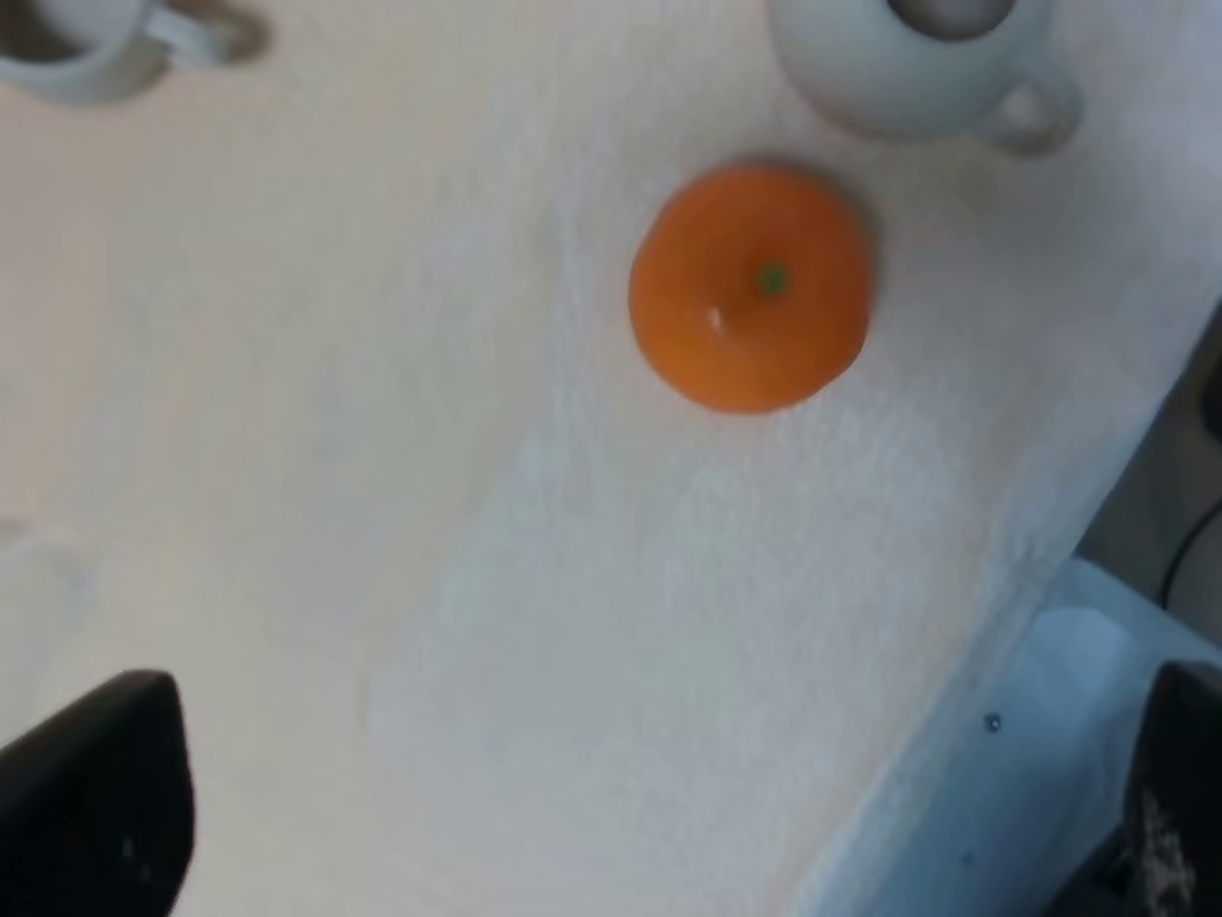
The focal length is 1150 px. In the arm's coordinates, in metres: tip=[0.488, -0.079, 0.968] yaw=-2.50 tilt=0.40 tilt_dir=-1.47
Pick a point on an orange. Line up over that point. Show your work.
Orange: at (749, 287)
Going straight down, the gripper lands at: (464, 515)
Gap right in the image: about 0.077 m
Gap up in the image: about 0.068 m
Image right, in the arm's axes = (cos(yaw), sin(yaw)) = (cos(-2.50), sin(-2.50)) = (-0.801, -0.598)
Image up, in the arm's axes = (-sin(yaw), cos(yaw)) = (0.598, -0.801)
Move = gap right * image right + gap up * image up = 0.077 * (-0.801, -0.598) + 0.068 * (0.598, -0.801) = (-0.021, -0.101) m
New position = tip + move = (0.488, -0.079) + (-0.021, -0.101) = (0.467, -0.180) m
Distance to move = sqrt((-0.021)^2 + (-0.101)^2) = 0.103 m
Already lined up (within 0.02 m)? 0.103 >= 0.02, so no
